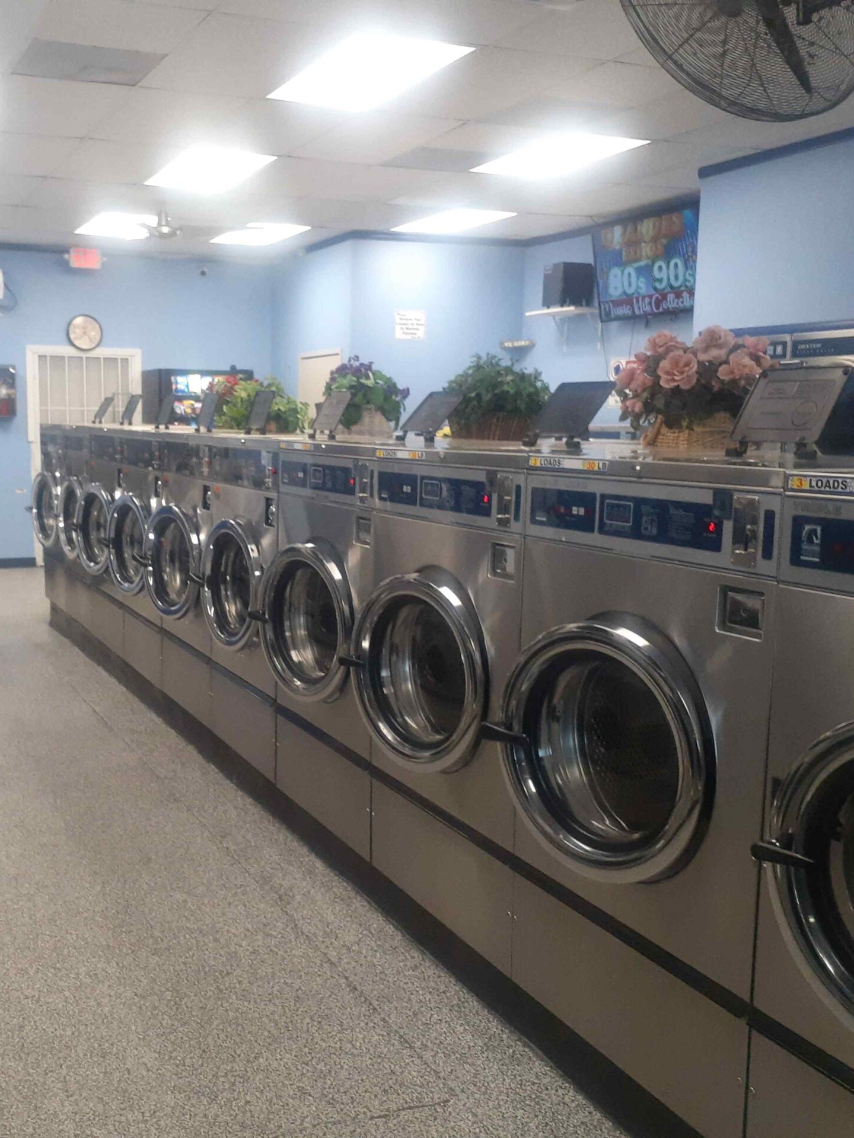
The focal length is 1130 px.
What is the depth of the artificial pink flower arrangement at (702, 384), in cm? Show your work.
Edge pixels: (614, 384), (770, 366)
Actual size ≈ 33.9 cm
Apparent size = √((770 − 614)² + (384 − 366)²) = 157 px
Depth = focal length × actual size / apparent size = 1130 × 33.9 / 157 = 244.0 cm
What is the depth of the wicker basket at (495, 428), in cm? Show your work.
Edge pixels: (450, 426), (530, 428)
Actual size ≈ 21.8 cm
Apparent size = √((530 − 450)² + (428 − 426)²) = 80 px
Depth = focal length × actual size / apparent size = 1130 × 21.8 / 80 = 307.9 cm
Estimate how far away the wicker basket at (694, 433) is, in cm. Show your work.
Edge pixels: (643, 434), (731, 432)
Actual size ≈ 19.1 cm
Apparent size = √((731 − 643)² + (434 − 432)²) = 88 px
Depth = focal length × actual size / apparent size = 1130 × 19.1 / 88 = 245.3 cm
